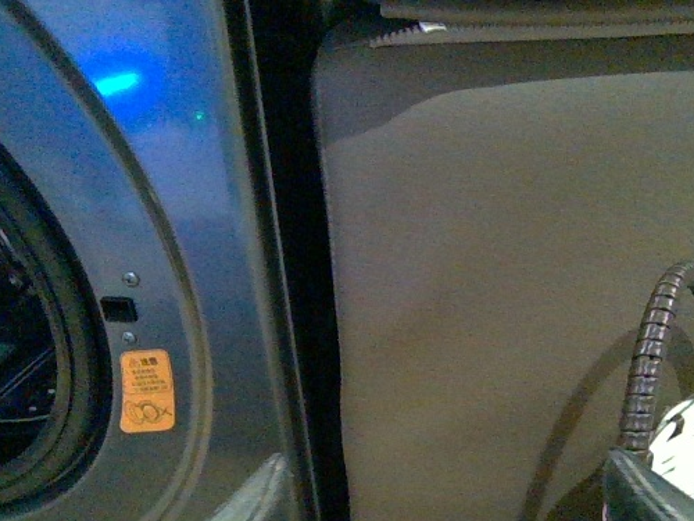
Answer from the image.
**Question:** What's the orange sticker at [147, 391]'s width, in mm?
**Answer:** Around 32 millimeters, I'd say.

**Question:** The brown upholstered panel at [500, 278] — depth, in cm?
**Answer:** Close to 28.5 centimeters.

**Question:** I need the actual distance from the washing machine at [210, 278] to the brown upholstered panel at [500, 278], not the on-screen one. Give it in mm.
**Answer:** approx 149 millimeters

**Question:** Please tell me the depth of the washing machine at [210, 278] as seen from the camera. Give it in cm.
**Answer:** Roughly 28.4 centimeters from the viewpoint.

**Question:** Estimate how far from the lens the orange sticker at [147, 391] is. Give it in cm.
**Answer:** It's roughly 32.2 centimeters from the lens.

